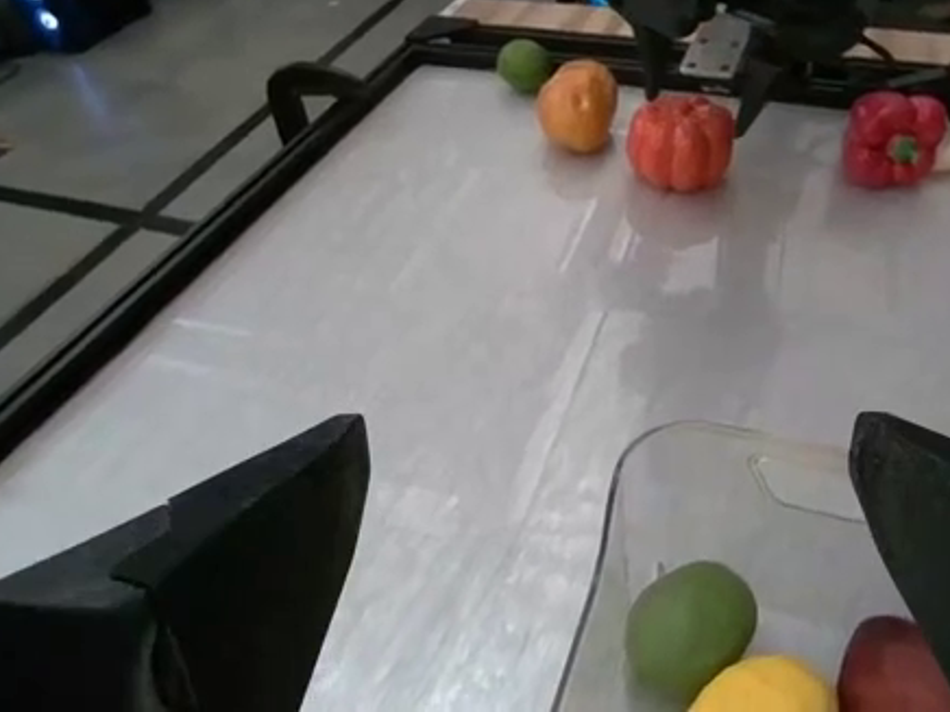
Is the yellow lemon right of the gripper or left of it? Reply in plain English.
Right, I think.

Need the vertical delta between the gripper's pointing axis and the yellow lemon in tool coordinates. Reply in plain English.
14.9 centimeters down in the tool frame.

